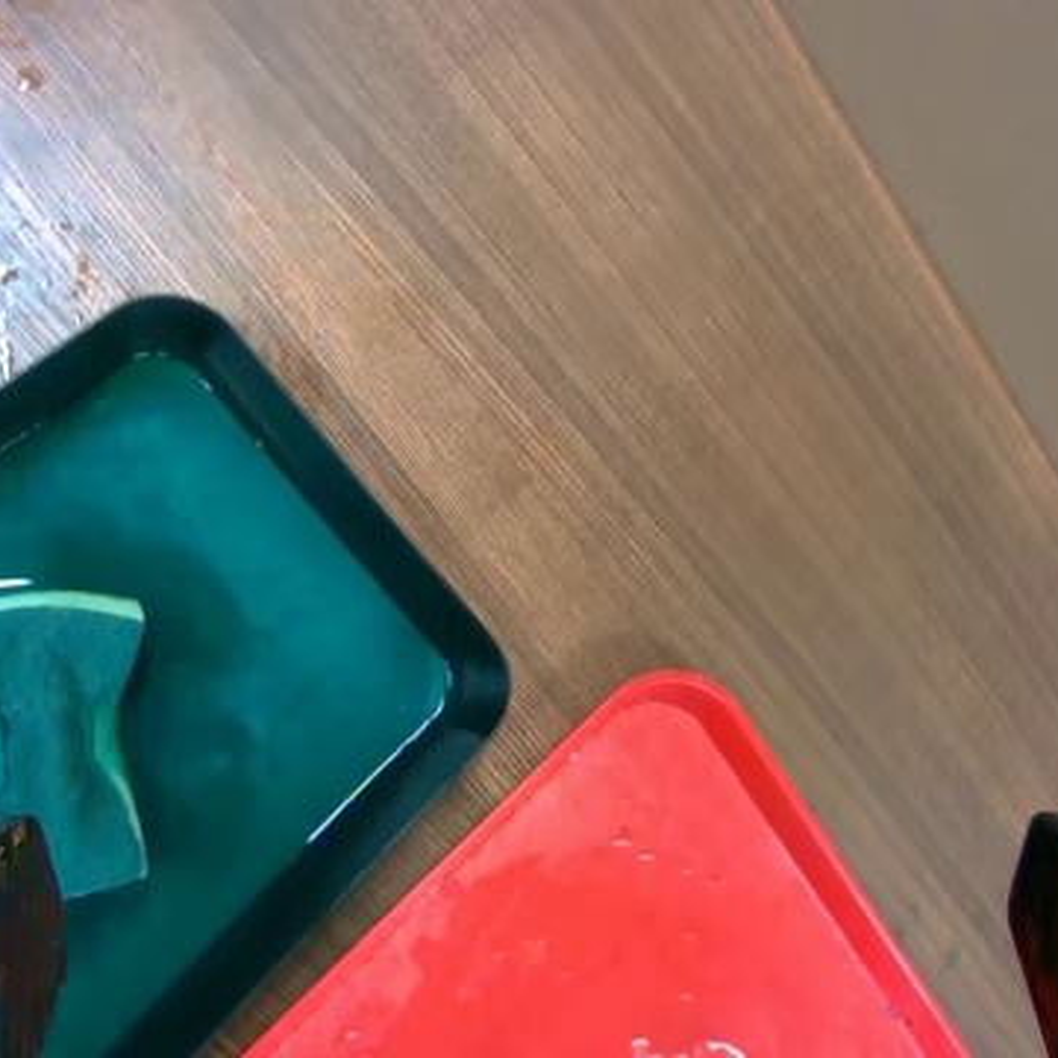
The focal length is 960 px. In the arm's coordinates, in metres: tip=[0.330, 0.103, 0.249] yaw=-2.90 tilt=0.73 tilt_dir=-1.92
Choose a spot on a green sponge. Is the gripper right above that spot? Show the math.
Green sponge: pixel (39, 645)
Going straight down, the gripper lands at: (196, 720)
Offset right in the picture ≈ -0.050 m
Offset up in the picture ≈ 0.025 m
Picture right, in the arm's axes = (cos(yaw), sin(yaw)) = (cos(-2.90), sin(-2.90)) = (-0.971, -0.239)
Picture up, in the arm's axes = (-sin(yaw), cos(yaw)) = (0.239, -0.971)
Move = offset right × picture right + offset up × picture up = -0.050 × (-0.971, -0.239) + 0.025 × (0.239, -0.971) = (0.055, -0.012) m
New position = tip + move = (0.330, 0.103) + (0.055, -0.012) = (0.385, 0.091) m
Distance to move = √(0.055² + (-0.012)²) = 0.056 m
Lined up (within 0.02 m)? 0.056 ≥ 0.02, so no
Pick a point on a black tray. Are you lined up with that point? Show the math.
Black tray: pixel (163, 324)
Going straight down, the gripper lands at: (196, 720)
Offset right in the picture ≈ -0.020 m
Offset up in the picture ≈ 0.132 m
Picture right, in the arm's axes = (cos(yaw), sin(yaw)) = (cos(-2.90), sin(-2.90)) = (-0.971, -0.239)
Picture up, in the arm's axes = (-sin(yaw), cos(yaw)) = (0.239, -0.971)
Move = offset right × picture right + offset up × picture up = -0.020 × (-0.971, -0.239) + 0.132 × (0.239, -0.971) = (0.051, -0.123) m
New position = tip + move = (0.330, 0.103) + (0.051, -0.123) = (0.381, -0.020) m
Distance to move = √(0.051² + (-0.123)²) = 0.133 m
Lined up (within 0.02 m)? 0.133 ≥ 0.02, so no
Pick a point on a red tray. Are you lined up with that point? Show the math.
Red tray: pixel (645, 921)
Going straight down, the gripper lands at: (196, 720)
Offset right in the picture ≈ 0.183 m
Offset up in the picture ≈ -0.086 m
Picture right, in the arm's axes = (cos(yaw), sin(yaw)) = (cos(-2.90), sin(-2.90)) = (-0.971, -0.239)
Picture up, in the arm's axes = (-sin(yaw), cos(yaw)) = (0.239, -0.971)
Move = offset right × picture right + offset up × picture up = 0.183 × (-0.971, -0.239) + (-0.086) × (0.239, -0.971) = (-0.198, 0.040) m
New position = tip + move = (0.330, 0.103) + (-0.198, 0.040) = (0.132, 0.143) m
Distance to move = √((-0.198)² + 0.040²) = 0.202 m
Lined up (within 0.02 m)? 0.202 ≥ 0.02, so no
